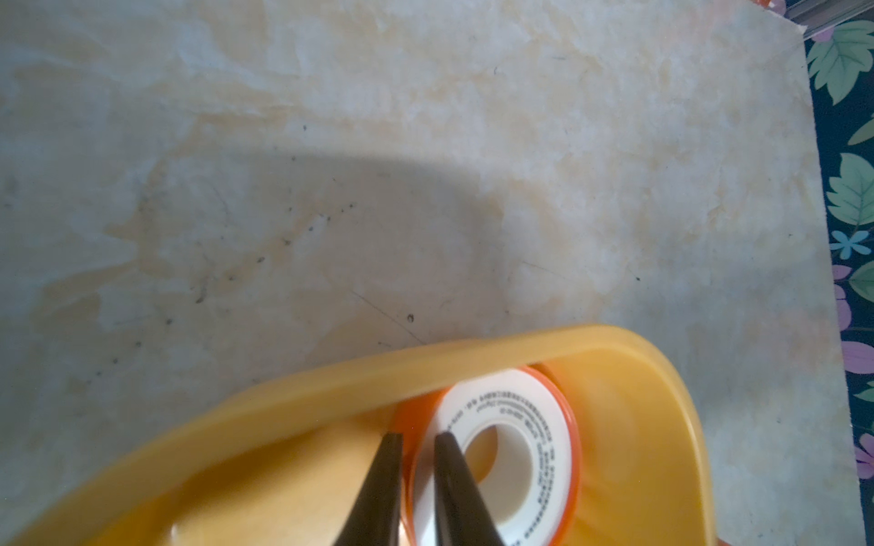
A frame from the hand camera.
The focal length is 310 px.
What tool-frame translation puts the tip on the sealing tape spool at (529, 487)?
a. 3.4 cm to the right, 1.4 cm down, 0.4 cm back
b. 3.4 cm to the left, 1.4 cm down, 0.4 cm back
a
